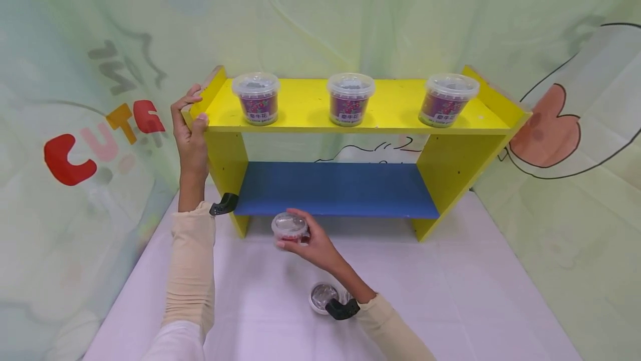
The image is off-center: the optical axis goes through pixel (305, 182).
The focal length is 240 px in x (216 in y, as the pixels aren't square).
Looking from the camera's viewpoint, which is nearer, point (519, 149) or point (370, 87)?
point (370, 87)

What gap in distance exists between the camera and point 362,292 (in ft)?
1.320

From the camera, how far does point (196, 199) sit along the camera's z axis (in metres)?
0.390

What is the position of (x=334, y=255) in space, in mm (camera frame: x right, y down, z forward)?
(52, 146, 429)

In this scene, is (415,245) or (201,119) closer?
(201,119)

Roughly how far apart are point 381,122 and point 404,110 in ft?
0.186

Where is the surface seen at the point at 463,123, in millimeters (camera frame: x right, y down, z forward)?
(247, -100, 375)

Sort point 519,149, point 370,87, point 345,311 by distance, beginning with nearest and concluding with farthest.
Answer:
point 370,87, point 345,311, point 519,149

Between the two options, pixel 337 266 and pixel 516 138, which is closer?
pixel 337 266

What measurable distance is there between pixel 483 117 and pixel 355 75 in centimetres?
22.4

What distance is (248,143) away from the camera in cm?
65.9

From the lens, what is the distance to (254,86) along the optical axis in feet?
1.146

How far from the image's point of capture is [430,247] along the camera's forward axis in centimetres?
65.6

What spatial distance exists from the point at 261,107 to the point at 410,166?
0.510 m

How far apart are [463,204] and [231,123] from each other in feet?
2.498

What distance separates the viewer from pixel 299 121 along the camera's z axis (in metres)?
0.382

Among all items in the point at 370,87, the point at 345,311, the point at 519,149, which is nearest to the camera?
the point at 370,87

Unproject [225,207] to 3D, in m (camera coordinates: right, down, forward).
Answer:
(-0.135, 0.048, 0.403)

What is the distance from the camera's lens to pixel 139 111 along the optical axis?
59.0 cm

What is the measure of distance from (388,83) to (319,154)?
0.984 feet

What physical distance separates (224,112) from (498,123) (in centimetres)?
44.2

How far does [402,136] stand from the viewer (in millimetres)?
630

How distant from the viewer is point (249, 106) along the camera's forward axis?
345 millimetres
